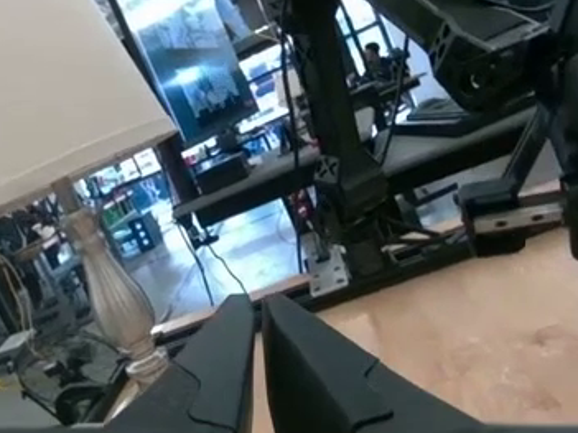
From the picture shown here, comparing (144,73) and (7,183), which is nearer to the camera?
(7,183)

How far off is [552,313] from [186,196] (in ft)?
2.790

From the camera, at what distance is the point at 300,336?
3.34 inches

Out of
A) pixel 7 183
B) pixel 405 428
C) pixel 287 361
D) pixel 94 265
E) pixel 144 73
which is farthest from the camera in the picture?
pixel 144 73

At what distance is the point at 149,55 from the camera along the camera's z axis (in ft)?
3.582

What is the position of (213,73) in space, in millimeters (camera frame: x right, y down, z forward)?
(-203, -379, 1398)

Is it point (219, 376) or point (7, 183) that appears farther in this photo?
point (7, 183)

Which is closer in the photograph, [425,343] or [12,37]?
[12,37]

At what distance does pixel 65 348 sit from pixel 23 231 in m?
2.220

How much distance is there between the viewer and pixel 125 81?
460 millimetres

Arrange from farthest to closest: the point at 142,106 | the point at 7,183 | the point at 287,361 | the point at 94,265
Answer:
the point at 94,265 > the point at 142,106 > the point at 7,183 > the point at 287,361

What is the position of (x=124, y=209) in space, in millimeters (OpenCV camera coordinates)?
(-1717, -70, 5373)

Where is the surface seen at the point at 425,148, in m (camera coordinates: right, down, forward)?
(0.256, -0.130, 1.083)

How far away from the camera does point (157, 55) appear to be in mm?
1126

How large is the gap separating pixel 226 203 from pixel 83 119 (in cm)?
75.1

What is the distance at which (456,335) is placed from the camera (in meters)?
0.527

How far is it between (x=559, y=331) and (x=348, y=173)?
0.949ft

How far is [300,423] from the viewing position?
81 mm

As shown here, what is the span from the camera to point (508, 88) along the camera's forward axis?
41.7 cm

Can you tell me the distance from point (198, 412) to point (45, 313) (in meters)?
4.695

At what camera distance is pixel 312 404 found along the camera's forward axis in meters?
0.075

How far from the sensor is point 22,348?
3.447 m

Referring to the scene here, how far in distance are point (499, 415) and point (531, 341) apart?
3.78 inches
